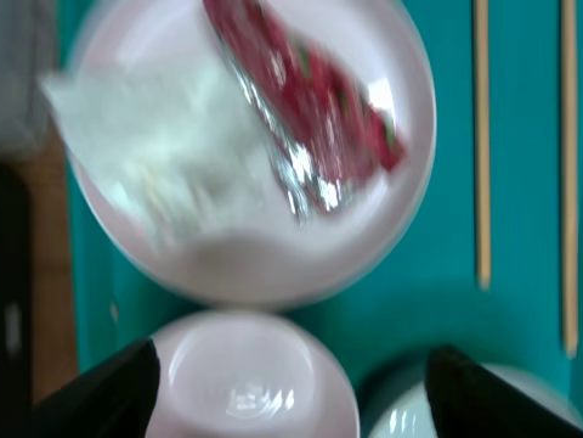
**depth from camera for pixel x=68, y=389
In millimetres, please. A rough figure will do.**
Estimated at 67 mm.

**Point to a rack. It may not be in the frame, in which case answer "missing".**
missing

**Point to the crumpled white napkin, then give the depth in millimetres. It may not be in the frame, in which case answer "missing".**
x=168, y=145, 206 mm

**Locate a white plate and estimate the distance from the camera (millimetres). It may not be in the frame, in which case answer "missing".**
x=258, y=262, 219 mm

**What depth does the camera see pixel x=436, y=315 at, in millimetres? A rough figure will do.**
That's 233 mm.

